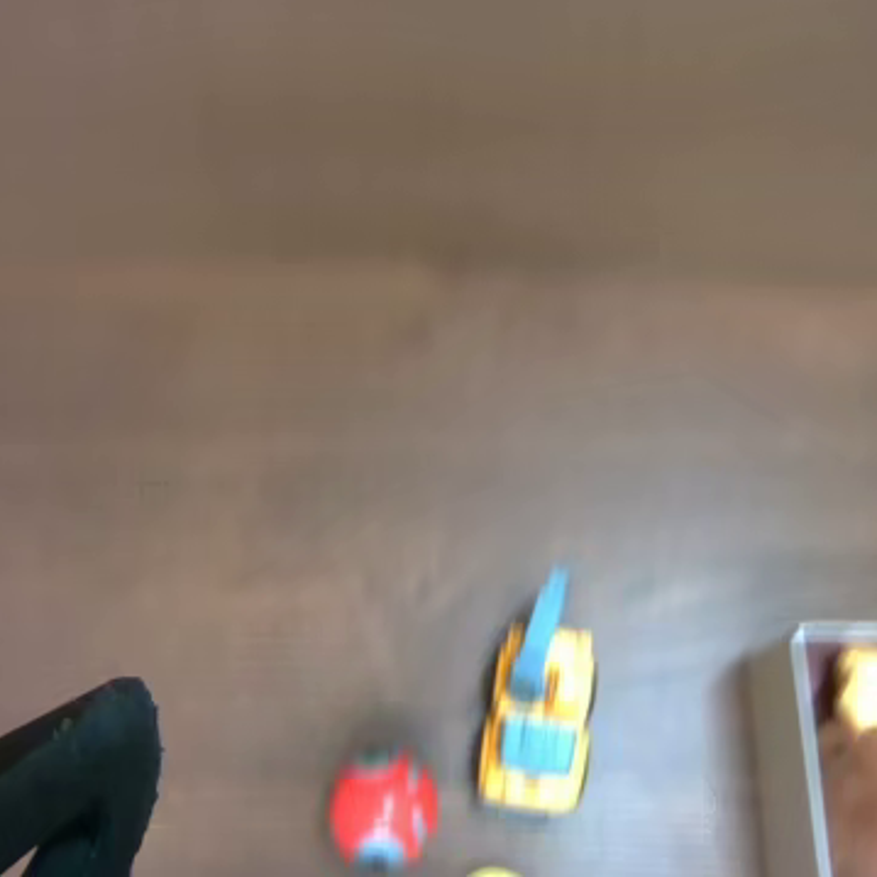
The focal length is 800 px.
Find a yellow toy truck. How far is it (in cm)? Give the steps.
Position in the image: (541, 697)
Opposite edges: (527, 813), (557, 568)
Size in pixels = sqrt((557 - 527)^2 + (813 - 568)^2) = 247 px
Real size: about 13.1 cm
Distance from the camera = focal length * real size / size in pixels = 800 * 13.1 / 247 = 42.4 cm
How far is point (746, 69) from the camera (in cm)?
45.4
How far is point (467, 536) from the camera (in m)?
0.525
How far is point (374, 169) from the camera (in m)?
0.527
